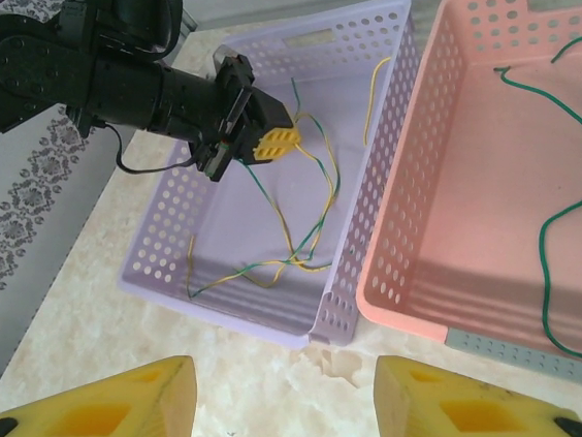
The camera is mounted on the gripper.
Prompt: How far back from the pink basket near (407,228) is the lilac basket near (159,218) along the optical axis, in cm?
Response: 13.2

Prompt: Along the viewing direction, how far away is the spot at pixel (81,118), in cm?
Response: 28.5

Prompt: Report the depth value at the spot at pixel (311,424). (Unit: cm)
Response: 34.6

Prompt: So how far away from us is the spot at pixel (557,81) in this picture, in cm?
Response: 35.7

Prompt: If I'm looking through this camera, how far away is the spot at pixel (502,375), in cm?
Response: 29.2

Prompt: Range to the spot at pixel (535,164), in cm?
Response: 33.8

Prompt: Please compare the spot at pixel (99,90) and the spot at pixel (231,105) and say which is nearer to the camera.
Response: spot at pixel (99,90)

